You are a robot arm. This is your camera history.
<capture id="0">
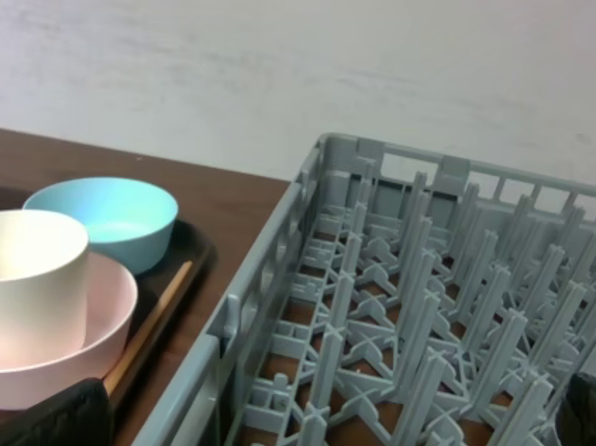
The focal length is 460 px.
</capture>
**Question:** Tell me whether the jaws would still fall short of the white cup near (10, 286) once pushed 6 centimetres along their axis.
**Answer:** Yep.

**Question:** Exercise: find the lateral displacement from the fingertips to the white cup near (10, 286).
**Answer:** Left by 15.9 centimetres.

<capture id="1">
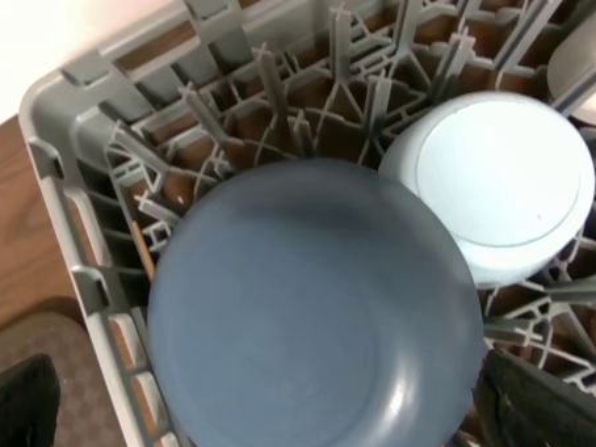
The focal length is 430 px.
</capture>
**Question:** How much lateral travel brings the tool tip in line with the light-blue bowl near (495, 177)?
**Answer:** Right by 12.3 centimetres.

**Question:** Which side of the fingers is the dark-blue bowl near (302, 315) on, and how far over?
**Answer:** Right by 2.0 centimetres.

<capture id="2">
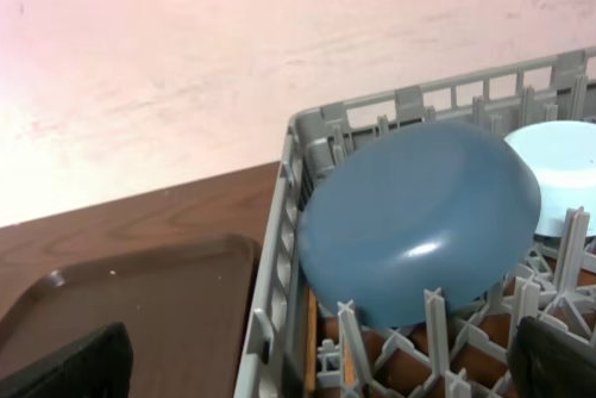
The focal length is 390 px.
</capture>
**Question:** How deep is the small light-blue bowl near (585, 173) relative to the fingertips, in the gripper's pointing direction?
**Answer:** 19.1 centimetres.

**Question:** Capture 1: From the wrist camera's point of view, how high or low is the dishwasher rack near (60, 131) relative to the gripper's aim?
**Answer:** Up by 1.1 centimetres.

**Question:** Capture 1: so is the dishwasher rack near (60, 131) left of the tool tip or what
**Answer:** Yep.

